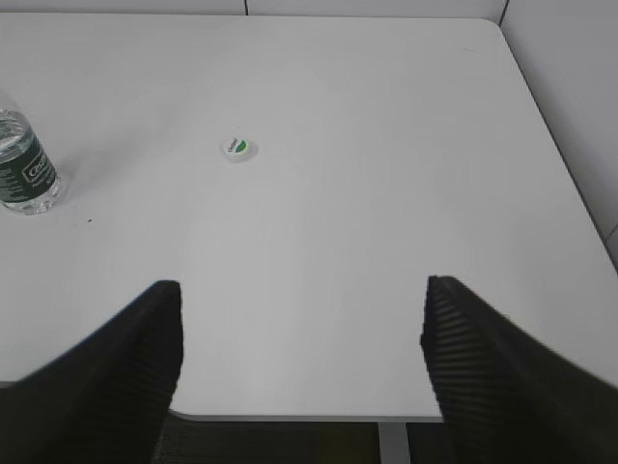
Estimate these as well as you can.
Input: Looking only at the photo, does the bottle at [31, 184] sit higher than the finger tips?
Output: Yes
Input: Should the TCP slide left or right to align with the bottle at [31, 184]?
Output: Left
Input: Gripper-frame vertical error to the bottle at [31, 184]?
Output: Down by 88 millimeters
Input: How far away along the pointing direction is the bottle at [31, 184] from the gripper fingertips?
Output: 333 millimeters
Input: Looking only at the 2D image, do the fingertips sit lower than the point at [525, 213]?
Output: Yes
